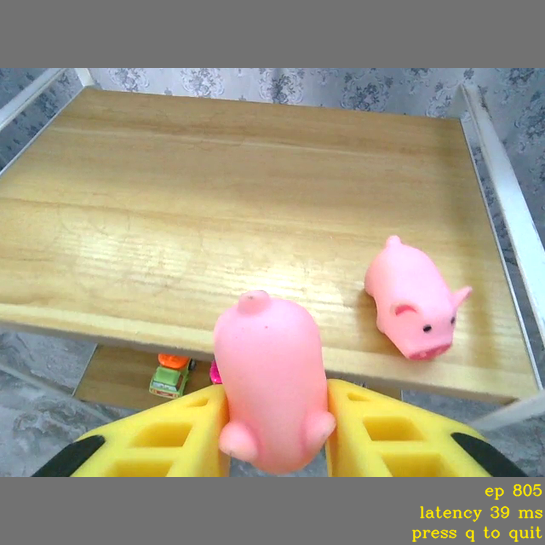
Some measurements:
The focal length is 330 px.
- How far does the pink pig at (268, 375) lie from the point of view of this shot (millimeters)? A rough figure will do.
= 77
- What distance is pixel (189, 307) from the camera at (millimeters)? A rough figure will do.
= 151
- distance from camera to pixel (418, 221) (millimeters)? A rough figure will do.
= 182
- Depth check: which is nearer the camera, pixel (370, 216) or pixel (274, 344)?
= pixel (274, 344)
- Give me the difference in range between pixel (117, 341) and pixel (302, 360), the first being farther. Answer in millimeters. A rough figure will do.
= 66
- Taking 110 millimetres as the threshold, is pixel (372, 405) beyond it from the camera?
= No
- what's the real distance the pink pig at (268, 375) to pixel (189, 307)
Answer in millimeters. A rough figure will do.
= 83
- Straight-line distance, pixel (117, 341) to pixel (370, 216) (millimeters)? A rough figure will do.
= 142
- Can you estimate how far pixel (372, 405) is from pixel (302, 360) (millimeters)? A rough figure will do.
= 19
